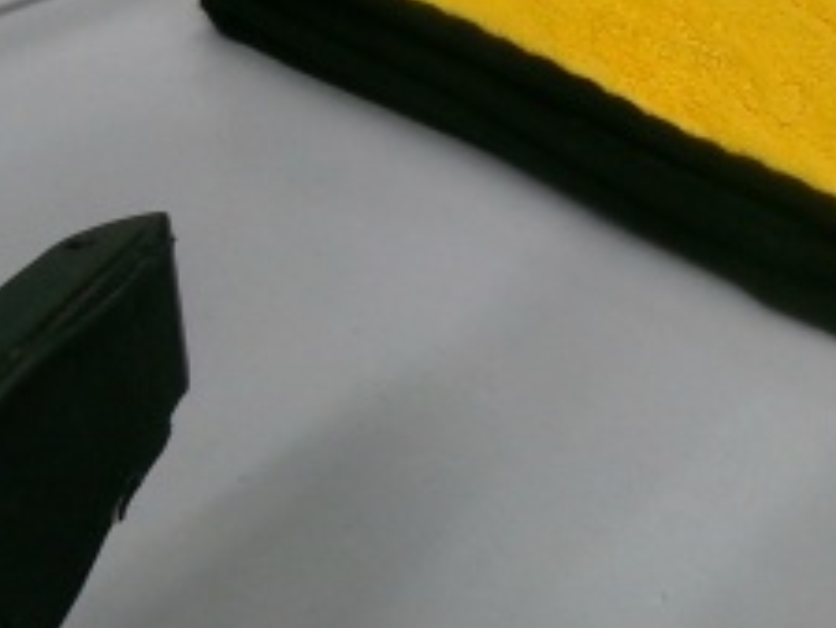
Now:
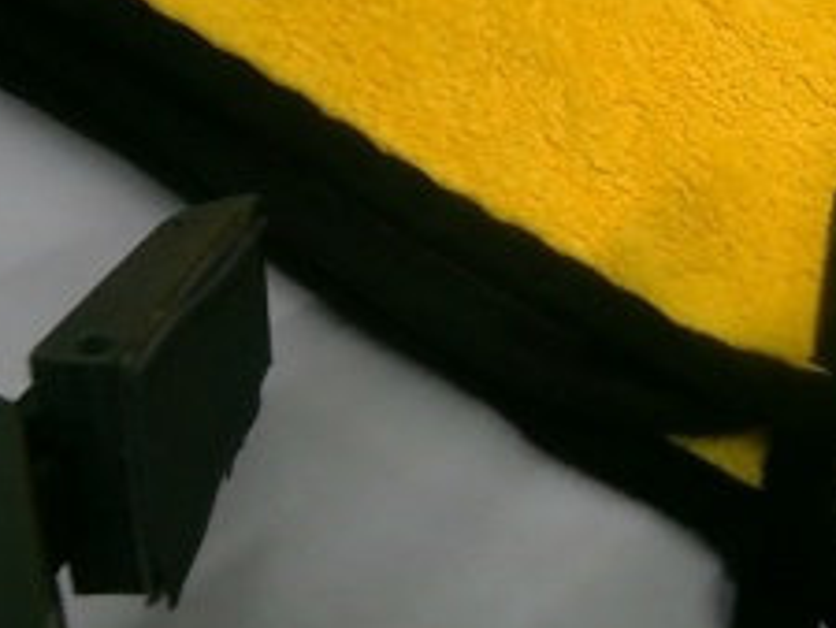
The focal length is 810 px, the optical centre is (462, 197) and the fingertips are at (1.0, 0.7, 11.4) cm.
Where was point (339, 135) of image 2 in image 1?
[618, 105]
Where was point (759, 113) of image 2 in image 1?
out of view
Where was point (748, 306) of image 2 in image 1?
out of view
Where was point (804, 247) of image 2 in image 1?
out of view
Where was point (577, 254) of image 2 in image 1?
[787, 171]
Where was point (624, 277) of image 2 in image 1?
[819, 185]
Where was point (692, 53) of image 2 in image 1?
[826, 52]
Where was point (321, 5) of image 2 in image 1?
[579, 28]
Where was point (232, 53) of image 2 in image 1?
[538, 56]
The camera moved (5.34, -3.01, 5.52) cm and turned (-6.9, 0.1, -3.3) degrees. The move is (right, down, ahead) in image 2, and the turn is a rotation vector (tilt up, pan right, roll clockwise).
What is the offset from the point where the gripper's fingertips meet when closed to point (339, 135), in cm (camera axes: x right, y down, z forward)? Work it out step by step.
Same point in image 1: (618, 105)
Lens distortion: small
Without the rotation = (618, 105) rotated by (6.9, -0.1, 3.3) degrees = (628, 14)
Disparity in x = 628 - 339 = 289 px
Pixels from centre = 628 - 462 = 166 px
Depth = (focal length * move right - pixels from centre * move ahead) / disparity = (810 * 5.34 - 166 * 5.52) / 289 = (4325.4 - 916.32) / 289 = 3409.08 / 289 = 11.8 cm
Right of the camera = (x - centre x) * depth / focal length = (339 - 462) * 11.8 / 810 = -1.8 cm
Down from the camera = (y - centre y) * depth / focal length = (135 - 197) * 11.8 / 810 = -0.9 cm
Offset = (right, down, depth) - fingertips = (-1.8, -0.9, 11.8) - (1.0, 0.7, 11.4) = (-2.8, -1.6, 0.4) cm
If I closed now, would that point be between the fingertips? maybe
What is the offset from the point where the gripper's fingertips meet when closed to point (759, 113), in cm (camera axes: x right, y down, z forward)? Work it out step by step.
Same point in image 1: out of view, so can't triangulate
Estimated depth ~ 13.7 cm
Right of the camera = (x - centre x) * depth / focal length = (759 - 462) * 13.7 / 810 = 5.0 cm
Down from the camera = (y - centre y) * depth / focal length = (113 - 197) * 13.7 / 810 = -1.4 cm
Offset = (right, down, depth) - fingertips = (5.0, -1.4, 13.7) - (1.0, 0.7, 11.4) = (4.0, -2.1, 2.3) cm
If I closed now, would that point be between the fingertips? no
